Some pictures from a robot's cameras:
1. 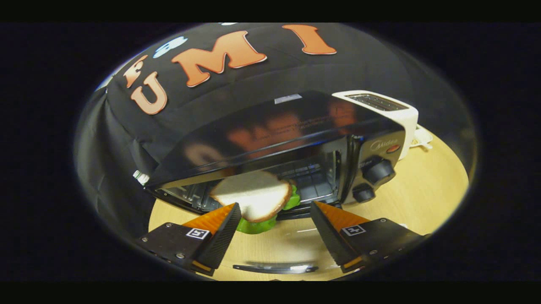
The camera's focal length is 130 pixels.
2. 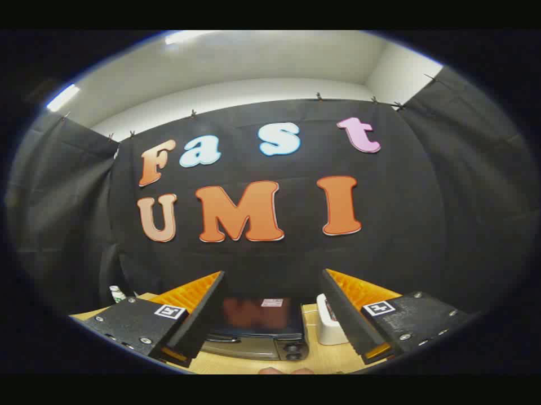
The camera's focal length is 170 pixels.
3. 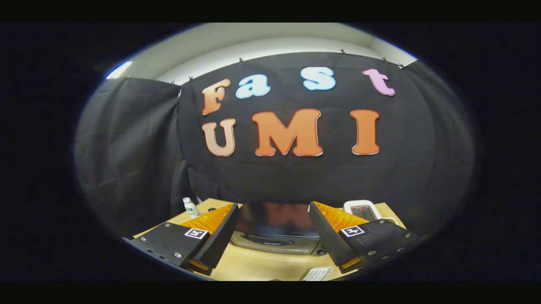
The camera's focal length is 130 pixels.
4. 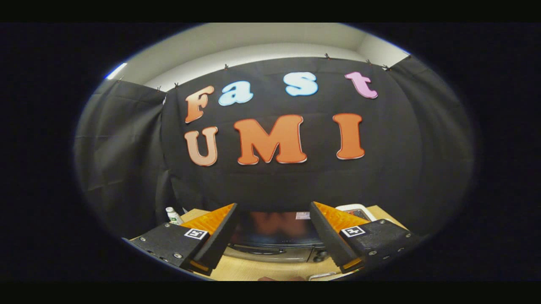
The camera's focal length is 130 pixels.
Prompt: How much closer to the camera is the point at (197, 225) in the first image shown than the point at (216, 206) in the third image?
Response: 0.866 metres

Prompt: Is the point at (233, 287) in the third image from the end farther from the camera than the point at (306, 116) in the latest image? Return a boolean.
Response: True

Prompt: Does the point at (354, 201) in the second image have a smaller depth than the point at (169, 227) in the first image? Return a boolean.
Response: False

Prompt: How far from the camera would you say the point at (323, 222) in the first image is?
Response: 0.087 metres

